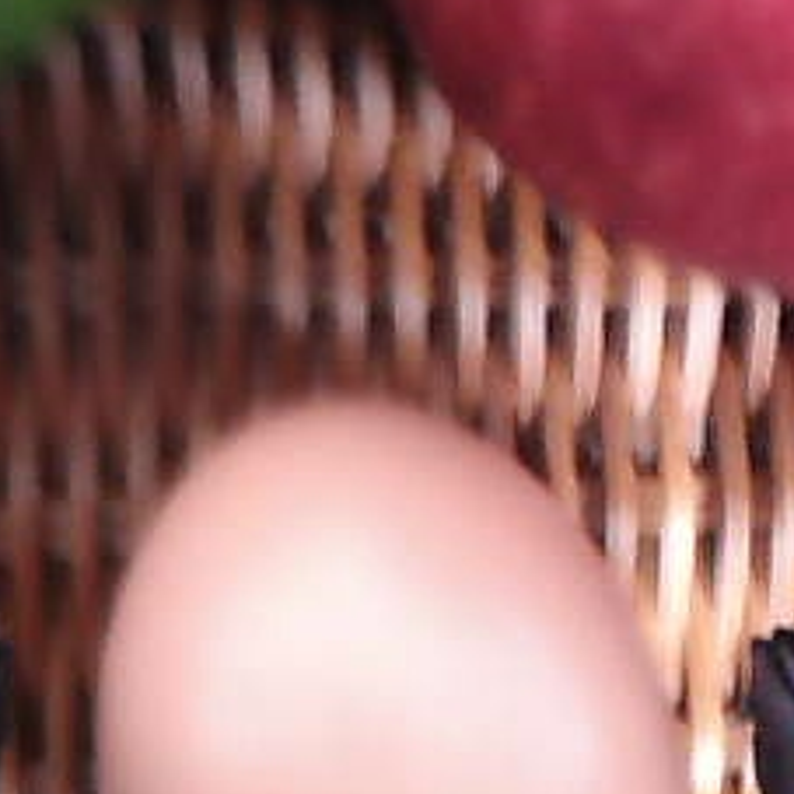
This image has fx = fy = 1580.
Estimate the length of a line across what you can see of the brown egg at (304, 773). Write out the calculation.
Actual size ≈ 4.3 cm
Opposite edges: (99, 773), (683, 773)
Size in the image = 683 − 99 = 584 px
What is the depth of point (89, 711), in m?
0.144
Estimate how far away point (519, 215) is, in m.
0.142
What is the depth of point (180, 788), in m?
0.110
